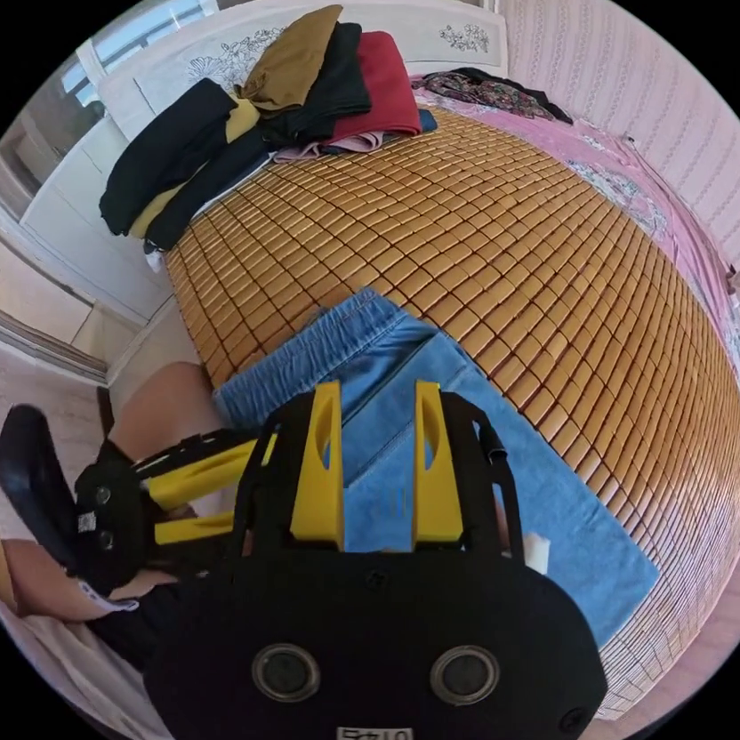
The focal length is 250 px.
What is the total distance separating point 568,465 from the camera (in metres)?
0.20

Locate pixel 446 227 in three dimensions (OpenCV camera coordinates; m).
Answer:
(0.108, -0.205, 0.316)

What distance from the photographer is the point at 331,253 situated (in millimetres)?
316

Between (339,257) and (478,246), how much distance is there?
0.19m

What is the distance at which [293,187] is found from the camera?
0.39 meters

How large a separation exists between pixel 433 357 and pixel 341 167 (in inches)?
17.07

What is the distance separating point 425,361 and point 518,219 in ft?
1.01

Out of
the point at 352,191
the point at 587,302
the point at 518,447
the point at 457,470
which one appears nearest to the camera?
the point at 457,470

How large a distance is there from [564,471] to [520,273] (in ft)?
0.81

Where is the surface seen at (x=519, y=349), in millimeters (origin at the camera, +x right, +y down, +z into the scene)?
(166, -24, 247)

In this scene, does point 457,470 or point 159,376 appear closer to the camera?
point 457,470

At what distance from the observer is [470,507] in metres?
0.06

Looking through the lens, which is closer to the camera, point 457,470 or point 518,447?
point 457,470

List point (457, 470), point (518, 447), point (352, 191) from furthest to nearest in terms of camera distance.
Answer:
1. point (352, 191)
2. point (518, 447)
3. point (457, 470)

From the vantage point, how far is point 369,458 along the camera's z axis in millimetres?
210

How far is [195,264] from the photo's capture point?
35.7cm

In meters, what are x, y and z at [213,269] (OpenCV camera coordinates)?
(-0.253, -0.164, 0.342)

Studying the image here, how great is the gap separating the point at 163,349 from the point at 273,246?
3.580 feet

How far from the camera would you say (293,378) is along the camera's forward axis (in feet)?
0.76

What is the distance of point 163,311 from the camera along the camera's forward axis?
1.05 m

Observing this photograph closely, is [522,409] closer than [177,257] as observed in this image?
Yes

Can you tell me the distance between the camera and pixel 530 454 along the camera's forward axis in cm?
20.0

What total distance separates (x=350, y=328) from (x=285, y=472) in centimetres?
18.8
